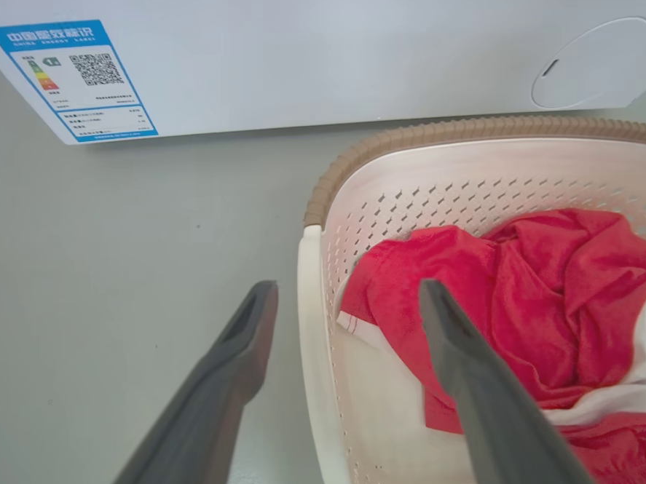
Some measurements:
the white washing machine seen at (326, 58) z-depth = 313 millimetres.
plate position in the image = No plate in this image.
